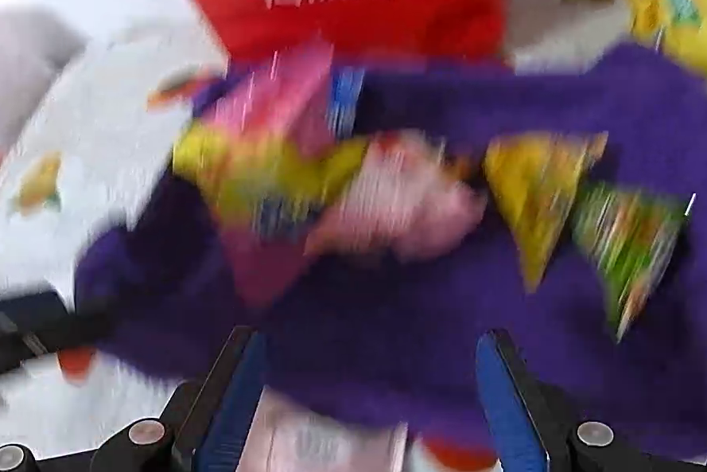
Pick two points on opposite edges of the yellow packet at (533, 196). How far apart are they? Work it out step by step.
Actual span ≈ 4.8 cm
Edges: (484, 173), (570, 215)
Span in the image = √((570 - 484)² + (215 - 173)²) = 96 px
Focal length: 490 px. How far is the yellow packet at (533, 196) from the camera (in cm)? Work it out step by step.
Distance from the camera = focal length × actual span / span in the image = 490 × 4.8 / 96 = 24.5 cm
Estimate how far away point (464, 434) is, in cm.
18.2
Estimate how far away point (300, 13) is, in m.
0.330
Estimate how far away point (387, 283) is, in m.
0.262
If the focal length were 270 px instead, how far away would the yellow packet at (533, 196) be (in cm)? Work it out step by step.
Distance from the camera = focal length × actual span / span in the image = 270 × 4.8 / 96 = 13.5 cm
